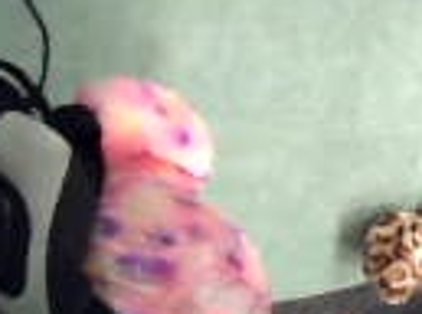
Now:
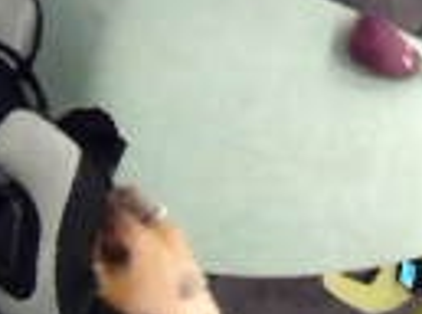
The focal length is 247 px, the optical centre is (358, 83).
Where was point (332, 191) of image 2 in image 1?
[368, 180]
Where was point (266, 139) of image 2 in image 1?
[210, 100]
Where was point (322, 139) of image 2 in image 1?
[343, 83]
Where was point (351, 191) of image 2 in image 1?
[403, 172]
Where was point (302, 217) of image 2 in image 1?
[315, 230]
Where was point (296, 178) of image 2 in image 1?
[293, 171]
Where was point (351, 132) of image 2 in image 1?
[405, 63]
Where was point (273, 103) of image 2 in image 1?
[213, 11]
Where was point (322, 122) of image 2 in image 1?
[341, 46]
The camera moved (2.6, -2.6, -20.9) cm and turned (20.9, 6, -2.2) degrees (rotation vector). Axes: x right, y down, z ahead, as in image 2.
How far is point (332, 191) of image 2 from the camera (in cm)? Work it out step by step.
Match in image 1: (368, 180)
Lens distortion: too large to triangulate
Depth by eye ≈ 35.8 cm
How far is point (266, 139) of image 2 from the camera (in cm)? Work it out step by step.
Match in image 1: (210, 100)
Lens distortion: too large to triangulate
Depth by eye ≈ 31.6 cm
